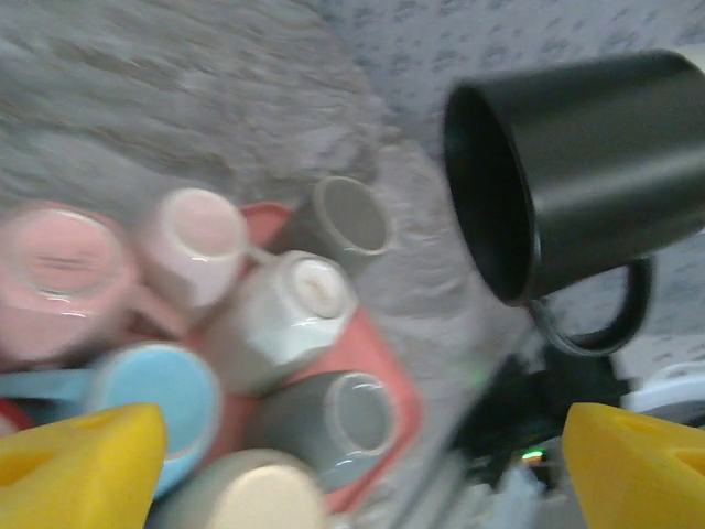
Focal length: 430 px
Give the depth of the mug at pixel (576, 160) relative to the camera. Give it in centimeters.
12.8 centimetres.

teleop check: sideways distance from claw to the mug at pixel (576, 160)? Give it in centimeters.
6.3 centimetres right.

Tell me the distance from the camera to the handle at pixel (67, 385). Give it in centimeters.
19.0 centimetres.

